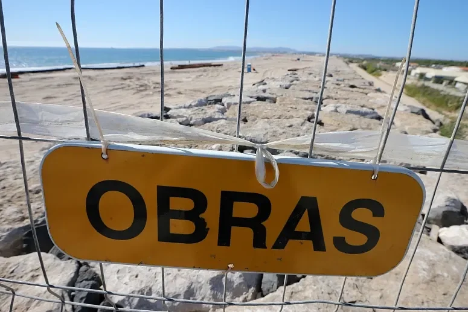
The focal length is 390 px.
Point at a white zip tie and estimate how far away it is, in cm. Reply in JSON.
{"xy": [86, 93], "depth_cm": 56.2}
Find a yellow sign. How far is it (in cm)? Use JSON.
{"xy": [228, 212], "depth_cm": 61.5}
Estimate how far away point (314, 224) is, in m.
0.623
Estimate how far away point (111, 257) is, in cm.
65.0
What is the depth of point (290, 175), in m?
0.594
